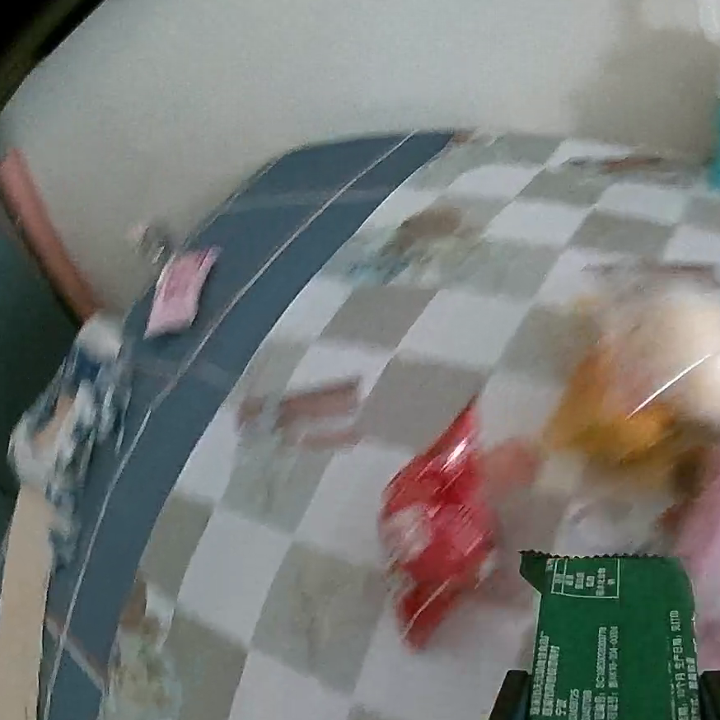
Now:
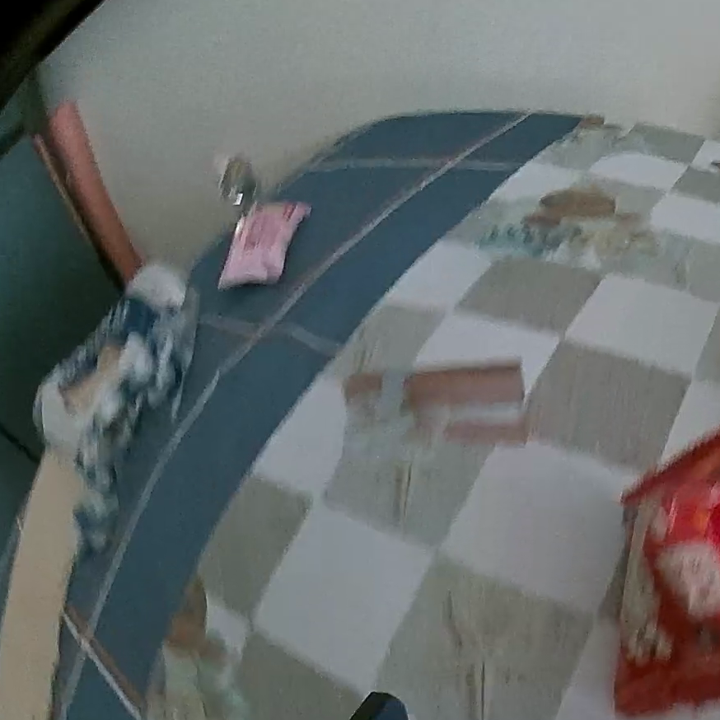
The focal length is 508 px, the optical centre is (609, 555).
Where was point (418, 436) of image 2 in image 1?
[285, 447]
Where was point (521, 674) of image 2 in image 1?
[345, 622]
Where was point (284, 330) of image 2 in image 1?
[197, 369]
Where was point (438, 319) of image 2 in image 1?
[306, 347]
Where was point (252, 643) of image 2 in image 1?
[176, 619]
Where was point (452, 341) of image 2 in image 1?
[314, 365]
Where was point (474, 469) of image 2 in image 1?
[320, 470]
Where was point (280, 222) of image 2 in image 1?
[192, 271]
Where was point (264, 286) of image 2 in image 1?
[179, 333]
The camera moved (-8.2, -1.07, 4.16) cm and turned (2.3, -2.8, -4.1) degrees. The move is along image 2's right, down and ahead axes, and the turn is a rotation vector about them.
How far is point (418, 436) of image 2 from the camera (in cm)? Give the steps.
Same point in image 1: (285, 447)
Lens distortion: too large to triangulate
Estimated depth ≈ 20.6 cm
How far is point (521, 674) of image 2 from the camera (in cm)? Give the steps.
Same point in image 1: (345, 622)
Lens distortion: too large to triangulate
Estimated depth ≈ 17.1 cm
